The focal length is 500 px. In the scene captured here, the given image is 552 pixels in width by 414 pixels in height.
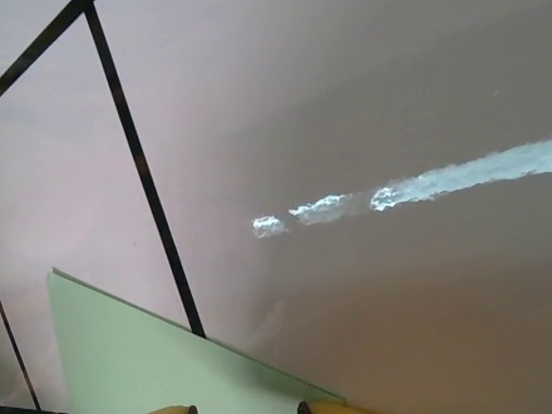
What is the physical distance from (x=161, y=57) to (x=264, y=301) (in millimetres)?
50

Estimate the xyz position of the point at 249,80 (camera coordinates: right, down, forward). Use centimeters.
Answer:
(-0.5, -2.1, 8.4)

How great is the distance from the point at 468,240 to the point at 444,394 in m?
0.025

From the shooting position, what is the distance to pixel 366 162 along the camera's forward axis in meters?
0.075

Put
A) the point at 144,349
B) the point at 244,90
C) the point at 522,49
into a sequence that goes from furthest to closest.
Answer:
the point at 144,349
the point at 244,90
the point at 522,49

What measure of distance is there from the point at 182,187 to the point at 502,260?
2.32 inches

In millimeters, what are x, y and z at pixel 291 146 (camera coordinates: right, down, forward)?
(2, -10, 82)

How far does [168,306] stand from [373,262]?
0.052m

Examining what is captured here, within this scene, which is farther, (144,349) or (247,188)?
(144,349)

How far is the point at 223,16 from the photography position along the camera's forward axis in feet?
0.276

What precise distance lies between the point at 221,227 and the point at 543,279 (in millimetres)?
54

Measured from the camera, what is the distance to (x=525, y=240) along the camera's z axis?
6.5 centimetres

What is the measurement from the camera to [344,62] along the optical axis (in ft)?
0.242

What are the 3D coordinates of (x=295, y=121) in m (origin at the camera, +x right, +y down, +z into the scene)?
(0.003, -0.013, 0.080)

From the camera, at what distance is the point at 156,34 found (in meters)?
0.094

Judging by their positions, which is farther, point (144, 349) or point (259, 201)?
point (144, 349)

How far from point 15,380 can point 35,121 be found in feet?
0.344

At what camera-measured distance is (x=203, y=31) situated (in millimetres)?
87

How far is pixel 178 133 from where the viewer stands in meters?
0.096

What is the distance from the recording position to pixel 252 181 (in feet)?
0.288

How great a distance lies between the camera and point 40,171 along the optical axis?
0.423ft

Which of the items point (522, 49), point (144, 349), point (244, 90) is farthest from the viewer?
point (144, 349)
